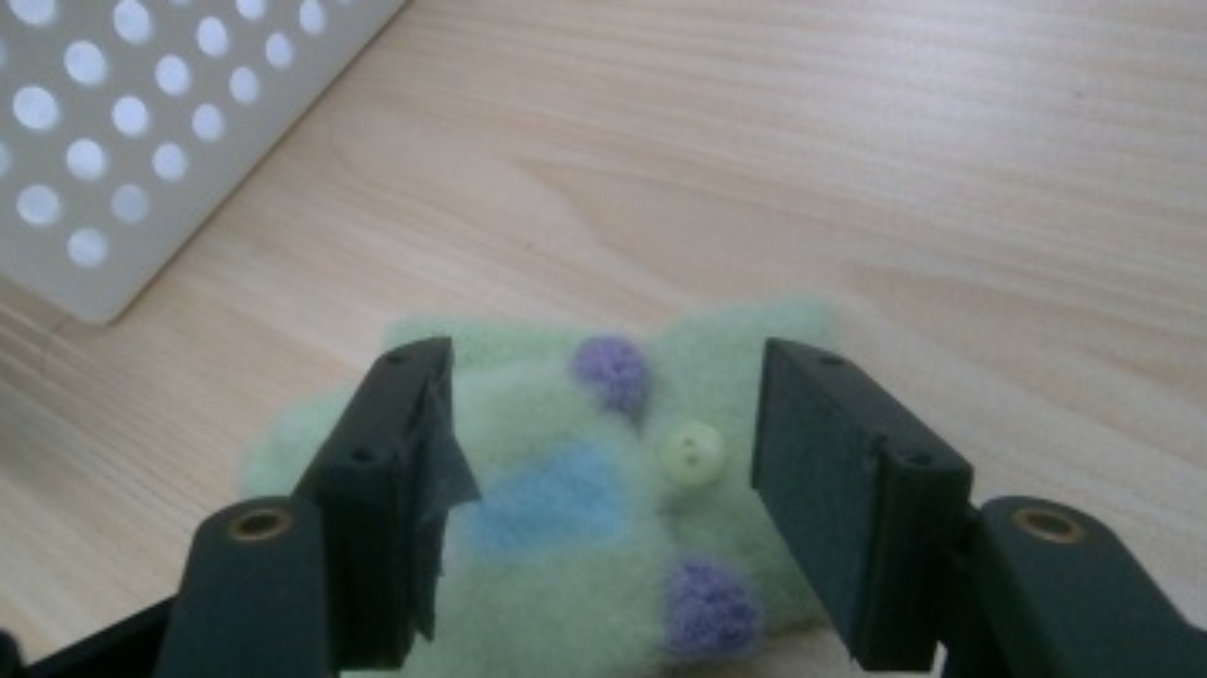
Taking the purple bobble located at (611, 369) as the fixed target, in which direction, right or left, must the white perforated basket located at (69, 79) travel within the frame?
Right
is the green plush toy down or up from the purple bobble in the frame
Down
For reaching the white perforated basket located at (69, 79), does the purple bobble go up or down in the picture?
Up
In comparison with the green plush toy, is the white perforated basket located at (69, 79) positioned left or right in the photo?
Left
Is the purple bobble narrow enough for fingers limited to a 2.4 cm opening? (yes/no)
Yes
